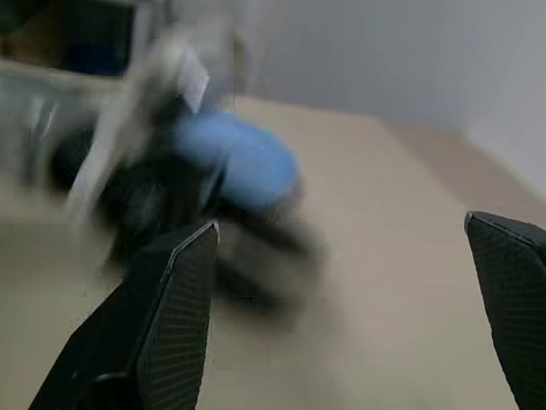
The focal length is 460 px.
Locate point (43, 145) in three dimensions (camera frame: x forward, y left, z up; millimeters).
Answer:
(265, 130, 34)

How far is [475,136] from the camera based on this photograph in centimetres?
78.3

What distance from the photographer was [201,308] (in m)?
0.089

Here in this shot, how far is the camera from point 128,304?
67mm

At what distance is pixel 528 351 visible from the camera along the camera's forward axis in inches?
2.88

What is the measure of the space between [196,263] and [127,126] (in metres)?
0.162

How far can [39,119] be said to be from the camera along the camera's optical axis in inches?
10.38

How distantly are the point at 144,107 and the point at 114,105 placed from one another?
0.053 ft

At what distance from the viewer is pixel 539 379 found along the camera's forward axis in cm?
7.0

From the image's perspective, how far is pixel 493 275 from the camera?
8.7cm

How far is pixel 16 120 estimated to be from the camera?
26.2 cm

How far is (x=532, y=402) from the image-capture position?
72 mm

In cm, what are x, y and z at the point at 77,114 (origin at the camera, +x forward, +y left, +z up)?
(27.1, 11.3, 5.3)

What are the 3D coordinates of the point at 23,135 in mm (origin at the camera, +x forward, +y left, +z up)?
(263, 140, 39)
